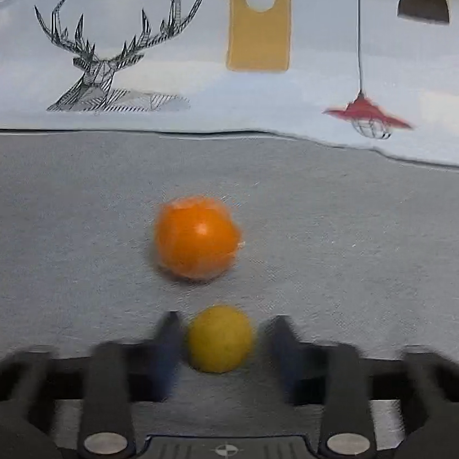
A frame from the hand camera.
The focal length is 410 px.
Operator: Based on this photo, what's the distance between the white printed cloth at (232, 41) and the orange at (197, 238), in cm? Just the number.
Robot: 27.1
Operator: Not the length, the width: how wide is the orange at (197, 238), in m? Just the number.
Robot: 0.038
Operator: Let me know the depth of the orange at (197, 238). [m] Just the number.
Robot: 0.171
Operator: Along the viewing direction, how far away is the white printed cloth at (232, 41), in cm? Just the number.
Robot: 36.9
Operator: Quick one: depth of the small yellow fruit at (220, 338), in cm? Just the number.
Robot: 14.5
